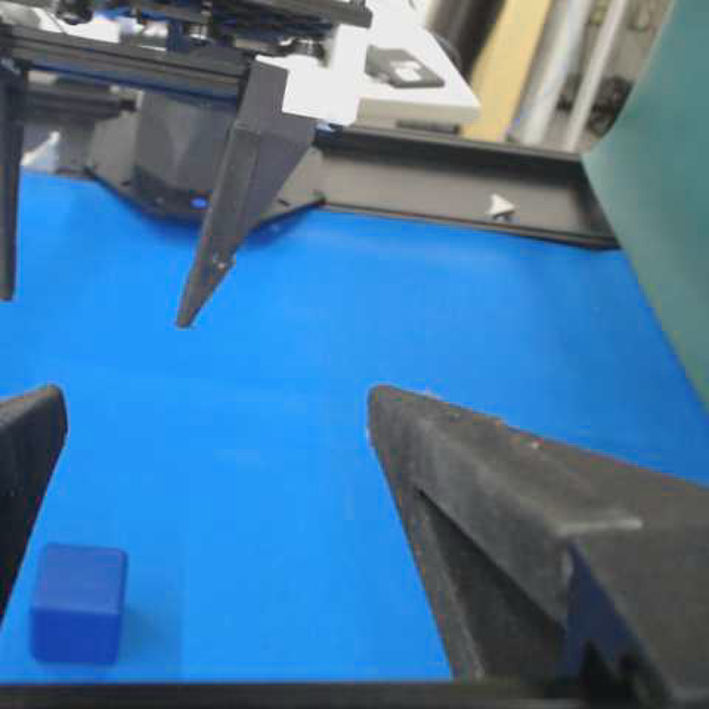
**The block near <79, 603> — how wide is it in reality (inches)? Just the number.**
1.5

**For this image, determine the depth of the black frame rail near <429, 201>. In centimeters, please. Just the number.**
82.3

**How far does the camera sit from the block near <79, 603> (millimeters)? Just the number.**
414

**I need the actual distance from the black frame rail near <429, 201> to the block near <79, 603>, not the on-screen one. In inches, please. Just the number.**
20.9

